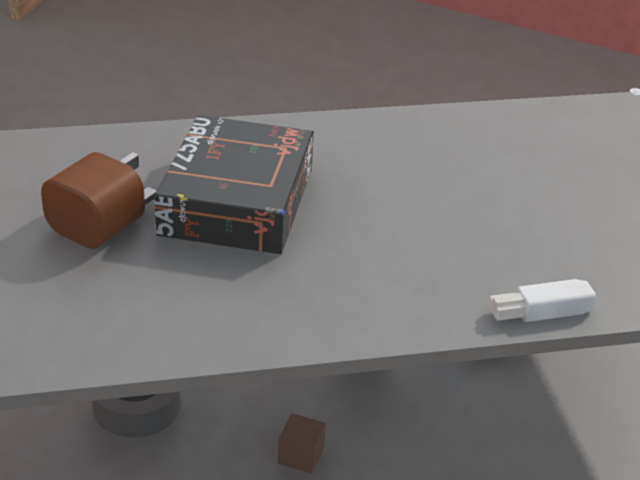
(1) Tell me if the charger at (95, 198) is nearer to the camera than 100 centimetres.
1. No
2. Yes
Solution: 2
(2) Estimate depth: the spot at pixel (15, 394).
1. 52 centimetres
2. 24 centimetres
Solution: 1
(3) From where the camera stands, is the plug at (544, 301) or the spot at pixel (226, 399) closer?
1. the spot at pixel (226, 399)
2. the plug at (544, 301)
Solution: 2
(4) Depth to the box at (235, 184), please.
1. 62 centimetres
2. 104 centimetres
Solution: 1
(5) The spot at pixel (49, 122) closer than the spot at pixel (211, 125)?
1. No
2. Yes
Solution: 1
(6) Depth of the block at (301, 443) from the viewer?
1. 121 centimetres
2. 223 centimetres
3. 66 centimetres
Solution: 3
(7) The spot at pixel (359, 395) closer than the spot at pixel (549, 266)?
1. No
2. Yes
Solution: 1
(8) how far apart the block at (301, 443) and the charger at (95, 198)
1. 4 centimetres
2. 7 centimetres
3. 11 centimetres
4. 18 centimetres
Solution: 4
